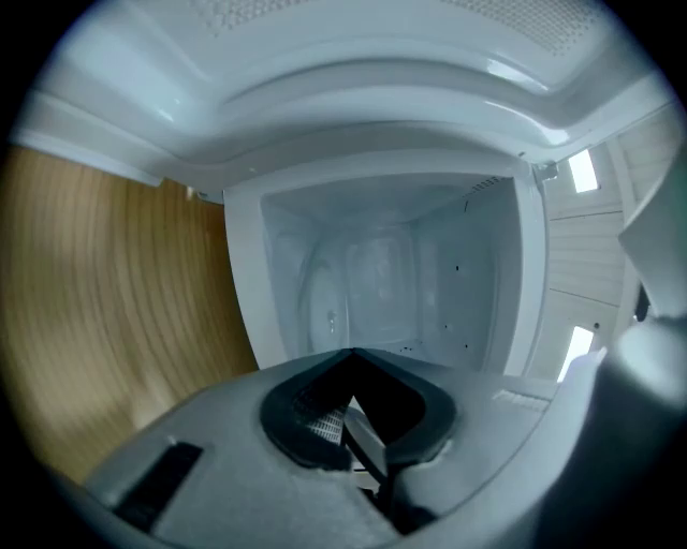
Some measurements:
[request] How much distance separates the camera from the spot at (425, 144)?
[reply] 62 mm
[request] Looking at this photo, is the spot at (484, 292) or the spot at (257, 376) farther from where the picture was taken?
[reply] The spot at (484, 292)
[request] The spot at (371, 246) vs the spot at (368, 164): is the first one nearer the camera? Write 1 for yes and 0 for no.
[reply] 0
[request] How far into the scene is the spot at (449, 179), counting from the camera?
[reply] 89 mm
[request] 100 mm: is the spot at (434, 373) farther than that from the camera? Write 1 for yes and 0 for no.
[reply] 0
